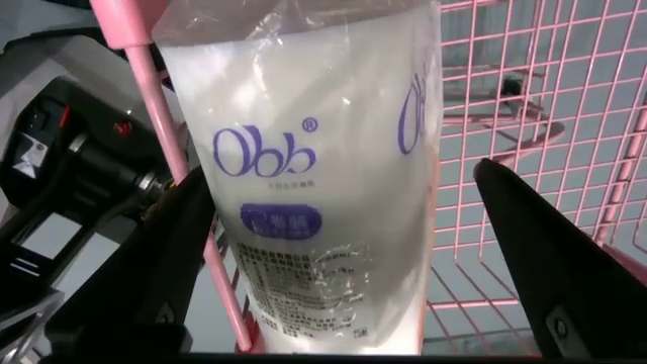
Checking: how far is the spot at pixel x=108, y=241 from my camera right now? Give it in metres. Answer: 0.945
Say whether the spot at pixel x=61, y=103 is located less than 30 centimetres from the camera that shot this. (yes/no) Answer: no
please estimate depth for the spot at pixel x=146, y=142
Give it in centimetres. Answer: 65.0
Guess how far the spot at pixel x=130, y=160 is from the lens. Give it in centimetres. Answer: 69.5
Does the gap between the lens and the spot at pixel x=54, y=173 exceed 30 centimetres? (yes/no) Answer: yes
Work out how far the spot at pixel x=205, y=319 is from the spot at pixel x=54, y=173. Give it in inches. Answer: 27.9
